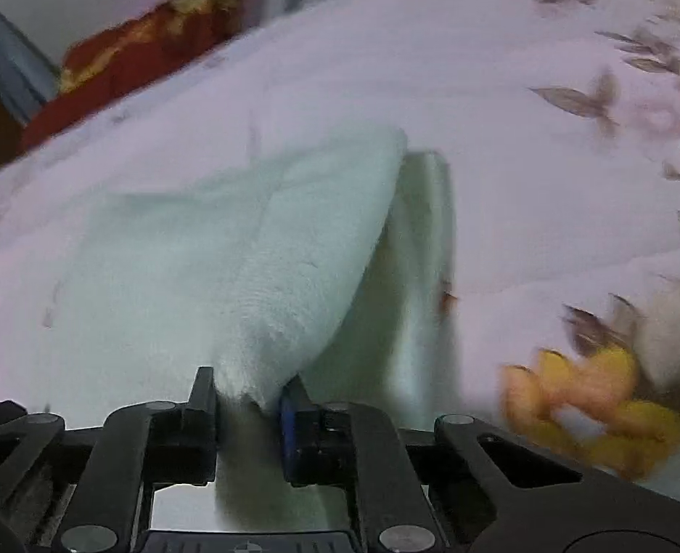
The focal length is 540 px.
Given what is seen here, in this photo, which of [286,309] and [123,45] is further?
[123,45]

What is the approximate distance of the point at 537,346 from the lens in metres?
0.19

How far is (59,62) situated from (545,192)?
1.96 metres

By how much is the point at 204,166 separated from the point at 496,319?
0.22 metres

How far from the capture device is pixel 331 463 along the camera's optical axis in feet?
0.31

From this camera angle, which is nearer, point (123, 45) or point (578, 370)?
point (578, 370)

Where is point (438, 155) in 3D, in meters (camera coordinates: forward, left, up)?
(0.260, -0.050, 0.058)

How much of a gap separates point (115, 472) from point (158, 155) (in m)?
0.33

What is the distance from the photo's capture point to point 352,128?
0.30 metres

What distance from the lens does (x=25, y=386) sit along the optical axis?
276 millimetres

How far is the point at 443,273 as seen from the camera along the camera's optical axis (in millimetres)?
219

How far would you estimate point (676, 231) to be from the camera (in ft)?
0.61

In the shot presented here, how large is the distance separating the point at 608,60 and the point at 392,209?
6.02 inches

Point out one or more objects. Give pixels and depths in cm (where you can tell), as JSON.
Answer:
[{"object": "small white knit garment", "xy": [176, 273]}, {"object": "bed", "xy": [575, 55], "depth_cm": 26.4}]

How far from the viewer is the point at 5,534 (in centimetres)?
5.1

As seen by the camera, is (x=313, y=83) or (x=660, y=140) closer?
(x=660, y=140)

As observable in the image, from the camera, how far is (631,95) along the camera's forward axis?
232 mm

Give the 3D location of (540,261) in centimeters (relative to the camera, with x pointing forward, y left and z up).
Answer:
(20.6, -8.0, 0.5)
